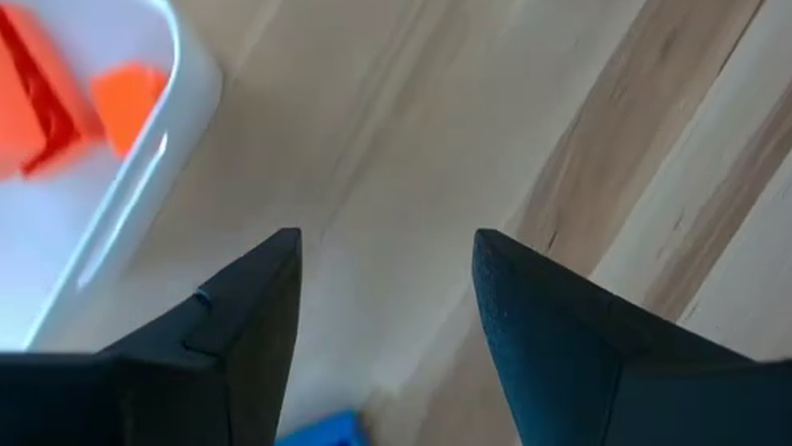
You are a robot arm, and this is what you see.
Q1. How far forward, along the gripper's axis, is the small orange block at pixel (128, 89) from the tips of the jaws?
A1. 90 millimeters

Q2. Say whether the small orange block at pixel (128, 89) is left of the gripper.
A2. yes

